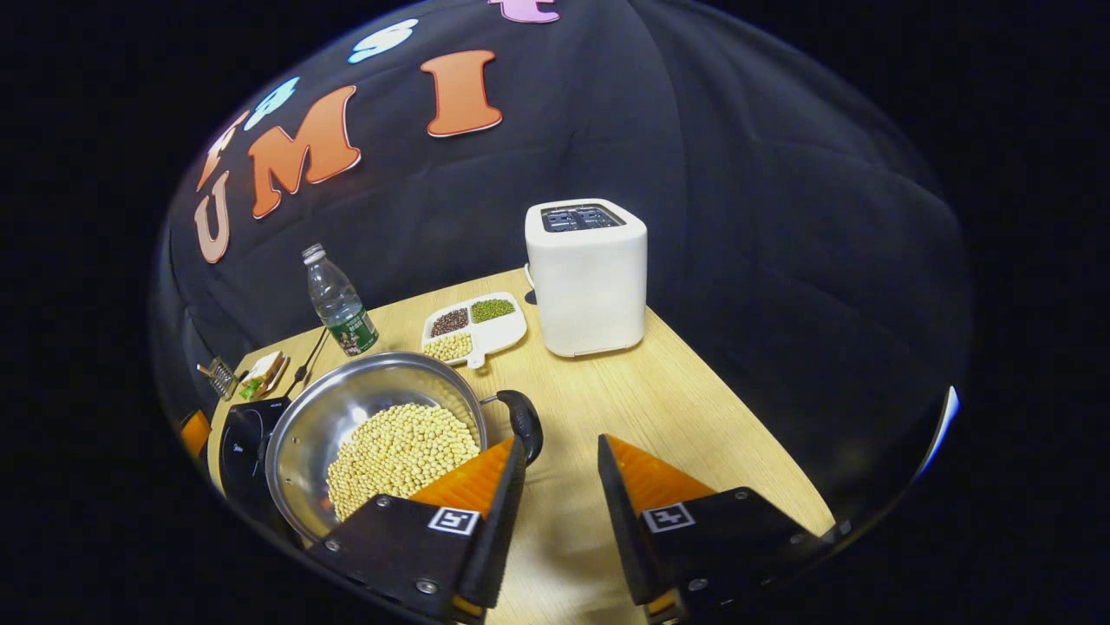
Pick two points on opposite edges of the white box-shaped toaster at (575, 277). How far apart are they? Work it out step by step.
Physical size ≈ 11.2 cm
Edge pixels: (531, 280), (647, 274)
Size in pixels = √((647 - 531)² + (280 - 274)²) = 116 px
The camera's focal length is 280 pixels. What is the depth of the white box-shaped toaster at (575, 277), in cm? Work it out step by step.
Distance from the camera = focal length × physical size / size in pixels = 280 × 11.2 / 116 = 27.0 cm
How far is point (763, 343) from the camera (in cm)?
54.3
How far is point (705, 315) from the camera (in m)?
0.687
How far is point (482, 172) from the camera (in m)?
0.503
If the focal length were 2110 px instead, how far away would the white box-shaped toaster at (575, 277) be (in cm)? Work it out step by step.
Distance from the camera = focal length × physical size / size in pixels = 2110 × 11.2 / 116 = 203.7 cm
